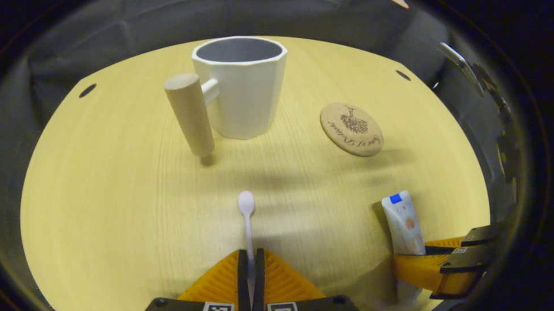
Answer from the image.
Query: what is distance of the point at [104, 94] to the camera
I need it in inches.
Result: 9.1 inches
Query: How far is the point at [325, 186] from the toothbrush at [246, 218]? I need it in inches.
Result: 3.5 inches
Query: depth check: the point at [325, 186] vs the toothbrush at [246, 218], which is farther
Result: the point at [325, 186]
